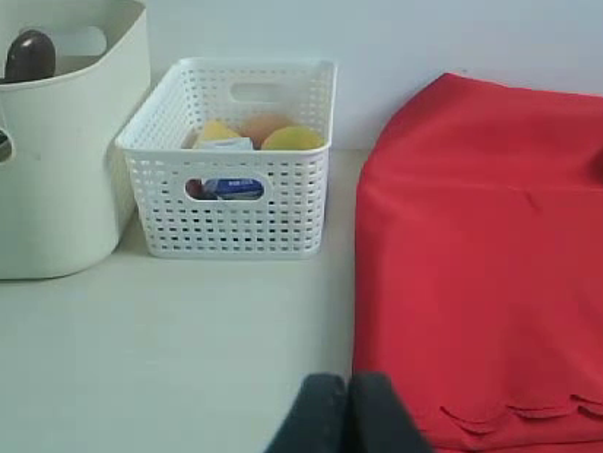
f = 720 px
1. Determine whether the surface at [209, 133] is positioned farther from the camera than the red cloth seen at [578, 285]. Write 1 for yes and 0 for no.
1
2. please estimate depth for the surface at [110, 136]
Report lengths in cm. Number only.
49.8
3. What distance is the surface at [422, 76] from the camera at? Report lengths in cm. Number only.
65.2
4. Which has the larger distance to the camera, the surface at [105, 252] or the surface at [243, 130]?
surface at [243, 130]
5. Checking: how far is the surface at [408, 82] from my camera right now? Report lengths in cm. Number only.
65.7
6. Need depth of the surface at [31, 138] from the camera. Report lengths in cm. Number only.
44.8
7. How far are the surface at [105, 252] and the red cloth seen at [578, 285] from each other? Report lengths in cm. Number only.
32.7
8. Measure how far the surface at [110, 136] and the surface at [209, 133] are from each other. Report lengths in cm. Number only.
14.3
